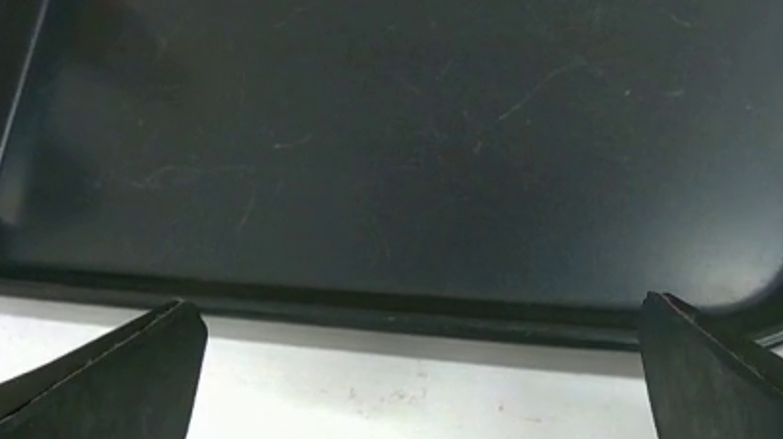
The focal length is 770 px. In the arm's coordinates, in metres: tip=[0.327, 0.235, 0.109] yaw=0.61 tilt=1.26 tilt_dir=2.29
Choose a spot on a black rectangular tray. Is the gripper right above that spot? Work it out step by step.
Black rectangular tray: pixel (455, 39)
Spot straight below the gripper: (527, 381)
Gap right in the picture ≈ -0.018 m
Gap up in the picture ≈ 0.119 m
Picture right, in the arm's axes = (cos(yaw), sin(yaw)) = (cos(0.61), sin(0.61)) = (0.820, 0.573)
Picture up, in the arm's axes = (-sin(yaw), cos(yaw)) = (-0.573, 0.820)
Move = gap right × picture right + gap up × picture up = -0.018 × (0.820, 0.573) + 0.119 × (-0.573, 0.820) = (-0.083, 0.087) m
Goal = tip + move = (0.327, 0.235) + (-0.083, 0.087) = (0.244, 0.322) m
Distance to move = √((-0.083)² + 0.087²) = 0.120 m
Lined up (within 0.02 m)? 0.120 ≥ 0.02, so no
